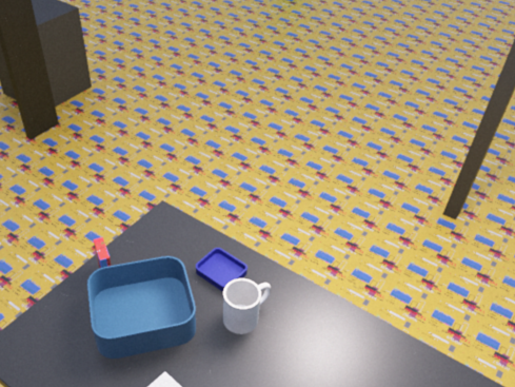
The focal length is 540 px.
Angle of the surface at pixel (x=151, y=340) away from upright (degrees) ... 0°
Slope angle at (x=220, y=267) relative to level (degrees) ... 0°
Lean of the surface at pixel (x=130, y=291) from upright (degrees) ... 90°
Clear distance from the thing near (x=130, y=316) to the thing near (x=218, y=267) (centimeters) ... 4 cm
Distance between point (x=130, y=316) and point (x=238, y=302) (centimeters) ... 22 cm
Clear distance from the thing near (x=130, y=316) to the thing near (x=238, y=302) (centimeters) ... 6 cm
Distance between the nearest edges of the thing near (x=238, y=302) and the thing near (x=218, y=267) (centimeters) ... 4 cm
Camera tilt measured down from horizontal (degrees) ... 41°
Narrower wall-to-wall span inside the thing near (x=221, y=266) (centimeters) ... 7 cm
